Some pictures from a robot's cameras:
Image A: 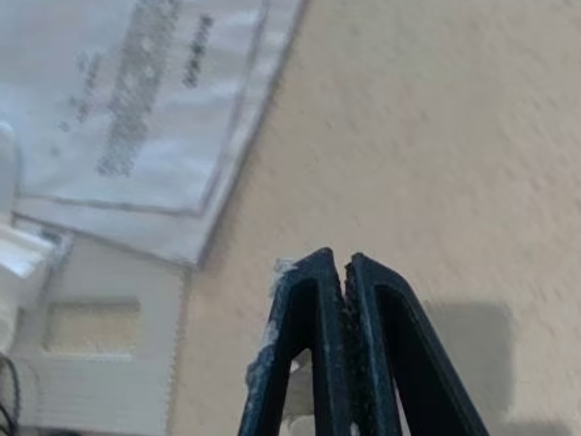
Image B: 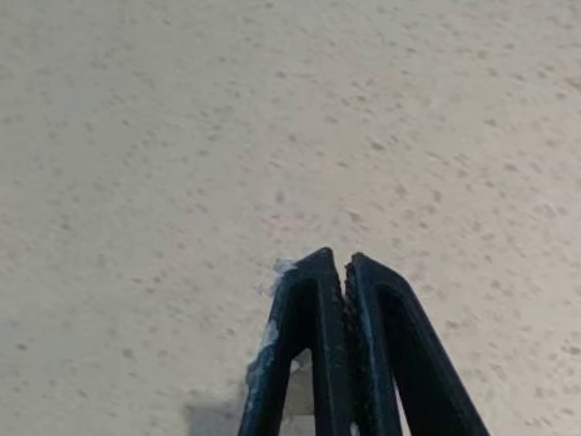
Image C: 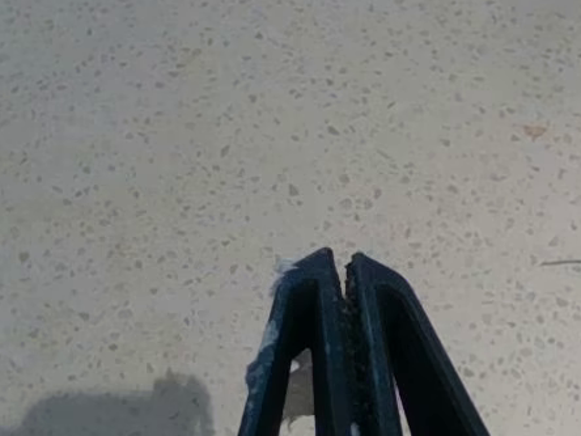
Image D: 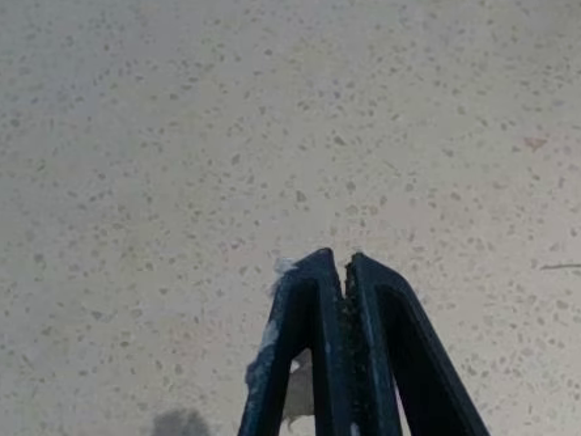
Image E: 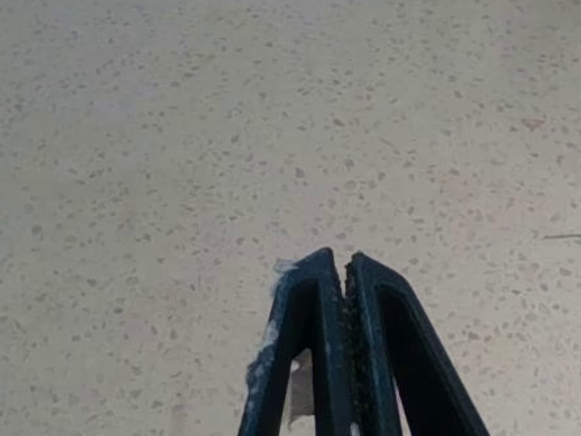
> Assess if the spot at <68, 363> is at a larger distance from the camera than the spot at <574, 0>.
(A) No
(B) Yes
A
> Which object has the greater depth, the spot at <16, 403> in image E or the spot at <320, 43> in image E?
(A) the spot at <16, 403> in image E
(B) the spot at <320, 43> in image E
B
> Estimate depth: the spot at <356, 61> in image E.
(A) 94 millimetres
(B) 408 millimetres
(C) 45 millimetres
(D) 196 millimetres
B
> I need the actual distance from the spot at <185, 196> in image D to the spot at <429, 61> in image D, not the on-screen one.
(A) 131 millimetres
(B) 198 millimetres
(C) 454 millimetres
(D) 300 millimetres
A
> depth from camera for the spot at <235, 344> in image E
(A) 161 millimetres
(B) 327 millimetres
B
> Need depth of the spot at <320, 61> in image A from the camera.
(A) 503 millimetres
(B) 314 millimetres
A
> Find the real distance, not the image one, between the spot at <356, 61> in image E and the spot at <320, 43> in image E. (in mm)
21 millimetres.
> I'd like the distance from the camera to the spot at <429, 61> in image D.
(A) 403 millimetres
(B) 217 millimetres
A
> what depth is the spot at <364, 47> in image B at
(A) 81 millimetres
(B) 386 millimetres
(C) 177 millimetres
B
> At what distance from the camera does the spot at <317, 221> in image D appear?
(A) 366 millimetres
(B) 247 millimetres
A
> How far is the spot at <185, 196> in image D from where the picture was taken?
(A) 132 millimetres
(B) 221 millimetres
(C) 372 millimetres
C
